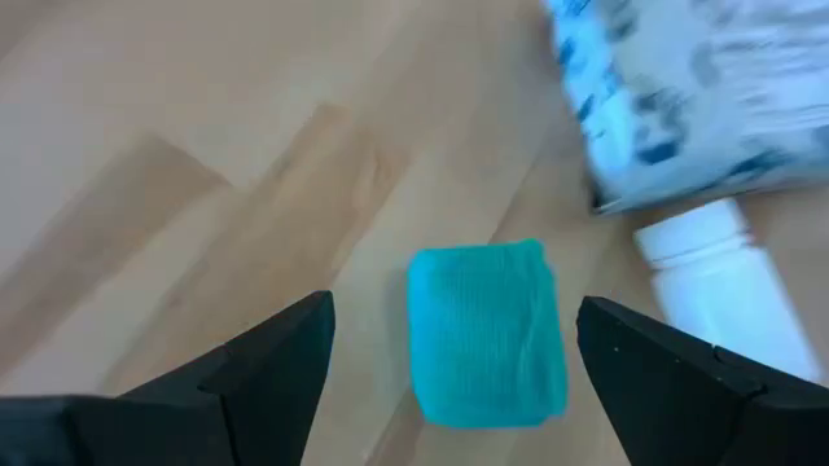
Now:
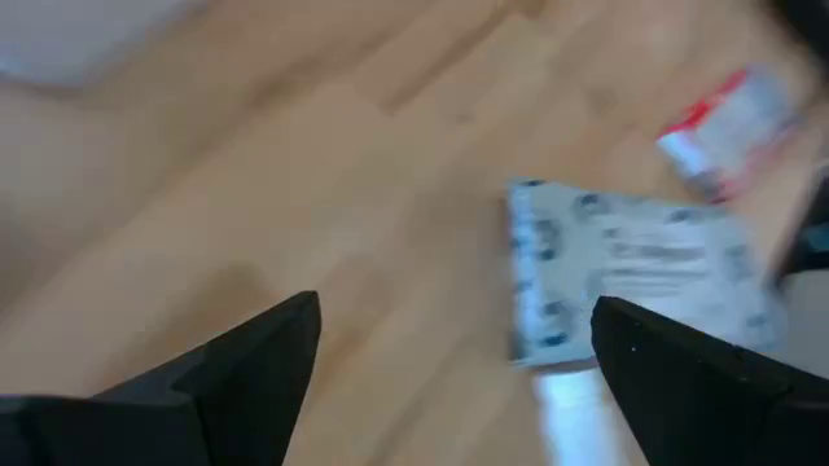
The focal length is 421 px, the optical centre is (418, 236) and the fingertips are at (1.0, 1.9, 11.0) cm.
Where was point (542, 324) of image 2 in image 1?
[636, 125]
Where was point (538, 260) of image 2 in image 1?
[607, 43]
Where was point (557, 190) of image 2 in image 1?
out of view
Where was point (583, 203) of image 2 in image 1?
out of view
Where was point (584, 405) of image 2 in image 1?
[725, 252]
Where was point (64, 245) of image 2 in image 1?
out of view
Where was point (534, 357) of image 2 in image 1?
[630, 194]
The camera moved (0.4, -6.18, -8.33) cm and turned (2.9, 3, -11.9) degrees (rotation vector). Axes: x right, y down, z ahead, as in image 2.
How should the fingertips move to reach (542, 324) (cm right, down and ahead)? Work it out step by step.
In image 1: (636, 125)
Lens distortion: small
Without the rotation = (636, 125) rotated by (-2.9, -3, 11.9) degrees = (622, 193)
Disparity in y = 193 - 324 = -131 px
Pixels from centre = 193 - 236 = -43 px
Depth = (focal length * move down - pixels from centre * move ahead) / disparity = (421 * (-6.18) - (-43) * (-8.33)) / (-131) = (-2601.78 - 358.19) / (-131) = -2959.97 / (-131) = 22.6 cm
Right of the camera = (x - centre x) * depth / focal length = (542 - 418) * 22.6 / 421 = 6.7 cm
Down from the camera = (y - centre y) * depth / focal length = (324 - 236) * 22.6 / 421 = 4.7 cm
From the fingertips = (right, down, depth) - fingertips = (6.7, 4.7, 22.6) - (1.0, 1.9, 11.0) = (5.7, 2.8, 11.6) cm
Between the fingers? no
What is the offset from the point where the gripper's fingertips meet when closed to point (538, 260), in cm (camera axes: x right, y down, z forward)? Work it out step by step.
In image 1: (607, 43)
Lens distortion: small
Without the rotation = (607, 43) rotated by (-2.9, -3, 11.9) degrees = (610, 111)
Disparity in y = 111 - 260 = -149 px
Pixels from centre = 111 - 236 = -125 px
Depth = (focal length * move down - pixels from centre * move ahead) / disparity = (421 * (-6.18) - (-125) * (-8.33)) / (-149) = (-2601.78 - 1041.25) / (-149) = -3643.03 / (-149) = 24.4 cm
Right of the camera = (x - centre x) * depth / focal length = (538 - 418) * 24.4 / 421 = 7.0 cm
Down from the camera = (y - centre y) * depth / focal length = (260 - 236) * 24.4 / 421 = 1.4 cm
From the fingertips = (right, down, depth) - fingertips = (7.0, 1.4, 24.4) - (1.0, 1.9, 11.0) = (6.0, -0.5, 13.4) cm
Between the fingers? no
